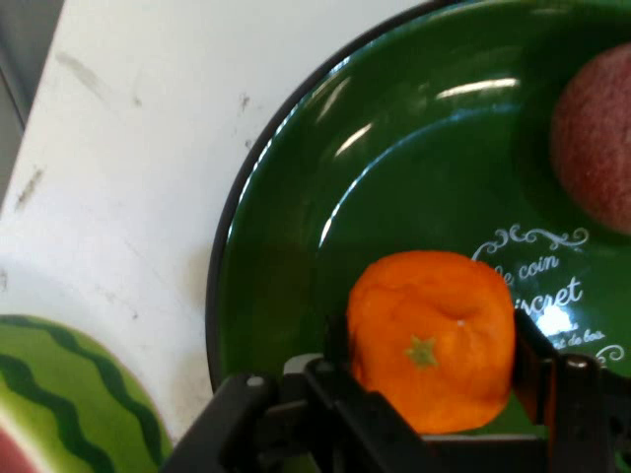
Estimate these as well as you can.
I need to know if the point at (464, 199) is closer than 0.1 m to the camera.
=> No
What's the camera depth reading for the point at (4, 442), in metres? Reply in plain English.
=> The range from the camera to the point at (4, 442) is 0.191 m.
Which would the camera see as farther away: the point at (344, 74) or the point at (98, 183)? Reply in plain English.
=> Checking the point at (344, 74) against the point at (98, 183), the farther from the camera turns out to be the point at (98, 183).
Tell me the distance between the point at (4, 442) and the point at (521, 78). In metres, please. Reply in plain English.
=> Measured point to point, the point at (4, 442) and the point at (521, 78) are 0.218 m apart.
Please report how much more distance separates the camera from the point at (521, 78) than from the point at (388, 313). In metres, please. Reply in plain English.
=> Depth-wise, the point at (521, 78) exceeds the point at (388, 313) by 0.046 m.
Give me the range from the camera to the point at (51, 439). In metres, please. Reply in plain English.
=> Seen from the camera, the point at (51, 439) lies at a depth of 0.192 m.
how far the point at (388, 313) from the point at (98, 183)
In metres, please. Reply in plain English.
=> The point at (388, 313) and the point at (98, 183) are 0.143 m apart.
